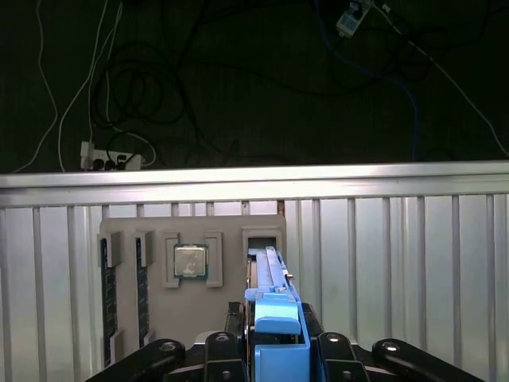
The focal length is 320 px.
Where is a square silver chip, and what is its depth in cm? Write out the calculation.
Location: (189, 256)
Edge pixels: (190, 244), (190, 277)
Size in pixels = 277 − 244 = 33 px
Real size ≈ 3.5 cm
Distance from the camera = focal length × real size / size in pixels = 320 × 3.5 / 33 = 33.9 cm
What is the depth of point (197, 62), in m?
1.17
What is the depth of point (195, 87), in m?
1.18
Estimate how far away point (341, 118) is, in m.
1.18
